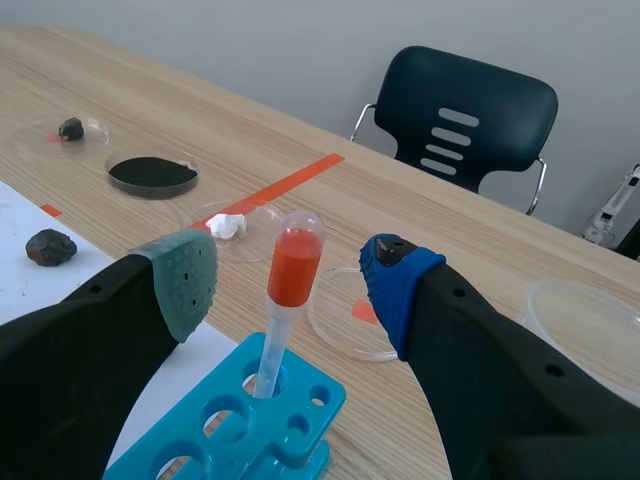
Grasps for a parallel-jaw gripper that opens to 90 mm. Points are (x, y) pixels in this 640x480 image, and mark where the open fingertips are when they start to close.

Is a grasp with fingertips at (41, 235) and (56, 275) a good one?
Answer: Yes

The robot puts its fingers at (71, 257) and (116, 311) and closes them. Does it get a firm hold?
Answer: No

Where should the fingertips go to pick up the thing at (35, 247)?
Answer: [[14, 269], [87, 239]]

